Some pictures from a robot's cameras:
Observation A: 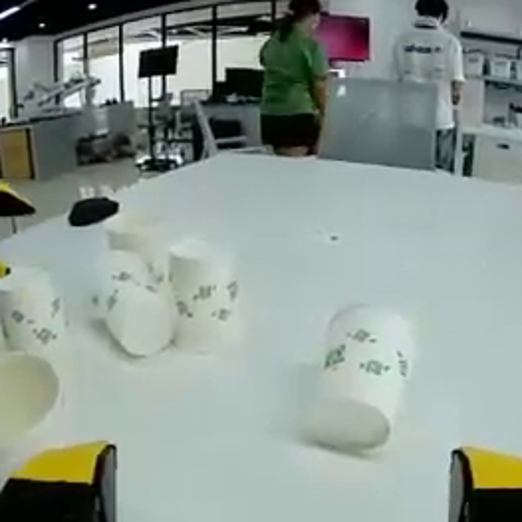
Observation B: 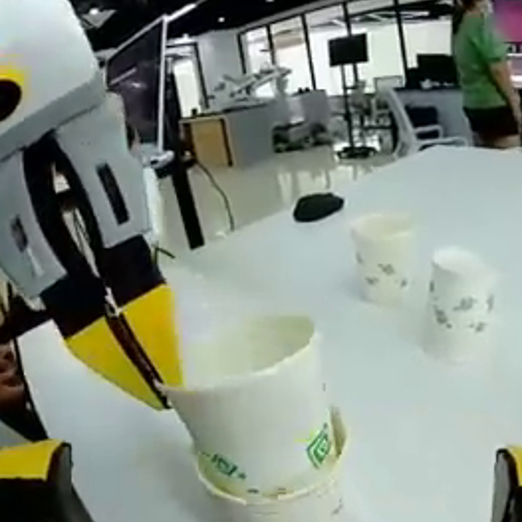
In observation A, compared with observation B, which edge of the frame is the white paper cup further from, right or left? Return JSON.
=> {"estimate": "right"}
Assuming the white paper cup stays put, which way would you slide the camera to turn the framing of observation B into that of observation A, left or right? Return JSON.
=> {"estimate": "right"}
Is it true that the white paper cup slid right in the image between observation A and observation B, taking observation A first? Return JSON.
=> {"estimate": "yes"}
